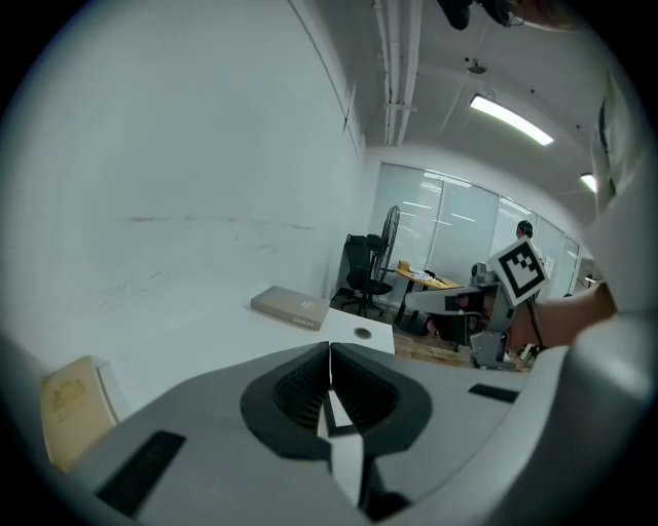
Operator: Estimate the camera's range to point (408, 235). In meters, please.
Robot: 2.44
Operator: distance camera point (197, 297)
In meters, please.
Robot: 0.39
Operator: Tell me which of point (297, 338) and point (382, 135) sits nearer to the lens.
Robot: point (297, 338)
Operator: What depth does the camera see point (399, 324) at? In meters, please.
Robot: 2.02
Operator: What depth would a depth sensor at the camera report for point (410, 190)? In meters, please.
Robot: 2.31
